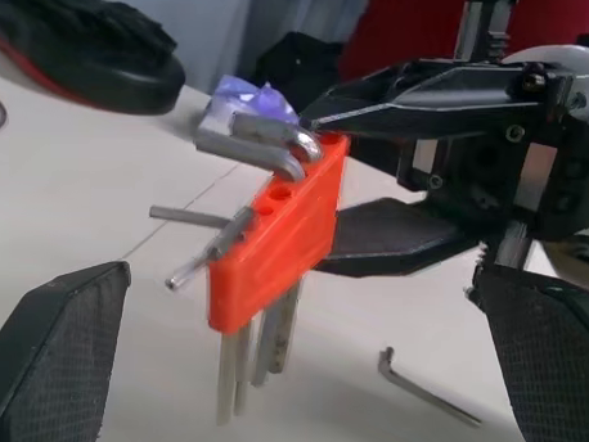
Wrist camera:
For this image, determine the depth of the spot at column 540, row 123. Roughly 14.3 cm from the viewpoint.
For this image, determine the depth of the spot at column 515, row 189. Roughly 15.2 cm from the viewpoint.
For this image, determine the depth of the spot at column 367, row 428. Roughly 26.9 cm from the viewpoint.
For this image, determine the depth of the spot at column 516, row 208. Roughly 15.4 cm from the viewpoint.
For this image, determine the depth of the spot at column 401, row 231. Roughly 15.3 cm from the viewpoint.
